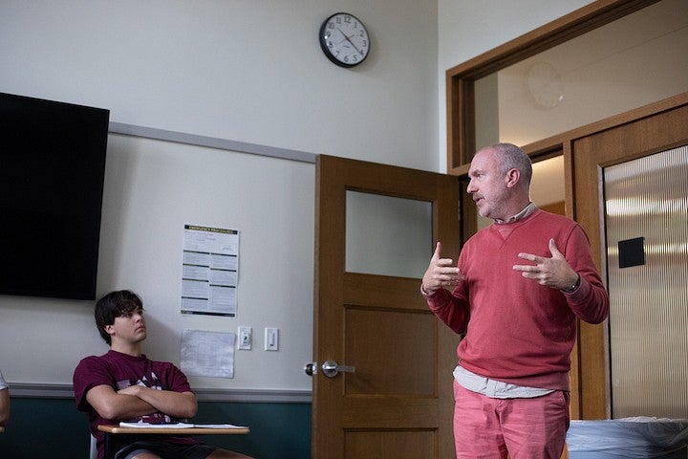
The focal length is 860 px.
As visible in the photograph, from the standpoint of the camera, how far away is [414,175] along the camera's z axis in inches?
176

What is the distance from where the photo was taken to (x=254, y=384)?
4090mm

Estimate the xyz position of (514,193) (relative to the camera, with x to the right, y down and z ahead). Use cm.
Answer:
(48, -10, 241)

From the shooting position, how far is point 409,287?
172 inches

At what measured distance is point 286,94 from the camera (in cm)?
440

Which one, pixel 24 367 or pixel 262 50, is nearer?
pixel 24 367

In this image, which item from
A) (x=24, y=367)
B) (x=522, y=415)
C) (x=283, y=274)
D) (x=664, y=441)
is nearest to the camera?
(x=522, y=415)

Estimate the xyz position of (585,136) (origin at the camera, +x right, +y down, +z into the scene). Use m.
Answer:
(1.11, -0.43, 3.95)

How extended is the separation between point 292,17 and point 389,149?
88cm

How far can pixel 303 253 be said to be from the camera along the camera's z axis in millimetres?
4340

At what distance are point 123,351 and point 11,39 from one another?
1440mm

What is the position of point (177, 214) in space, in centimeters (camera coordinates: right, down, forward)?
(-78, -7, 401)

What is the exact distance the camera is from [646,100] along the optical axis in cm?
369

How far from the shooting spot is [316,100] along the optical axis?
14.8 feet

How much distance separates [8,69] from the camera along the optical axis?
370 cm

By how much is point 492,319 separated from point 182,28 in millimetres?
2508

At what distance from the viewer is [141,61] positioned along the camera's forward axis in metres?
4.02

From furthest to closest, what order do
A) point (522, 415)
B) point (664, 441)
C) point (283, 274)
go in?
1. point (283, 274)
2. point (664, 441)
3. point (522, 415)

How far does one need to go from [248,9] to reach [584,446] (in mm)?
2674

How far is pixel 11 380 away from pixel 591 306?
2431mm

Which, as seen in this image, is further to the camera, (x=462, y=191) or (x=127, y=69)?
(x=462, y=191)

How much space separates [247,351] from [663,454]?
1.93 m

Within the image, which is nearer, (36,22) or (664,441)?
(664,441)
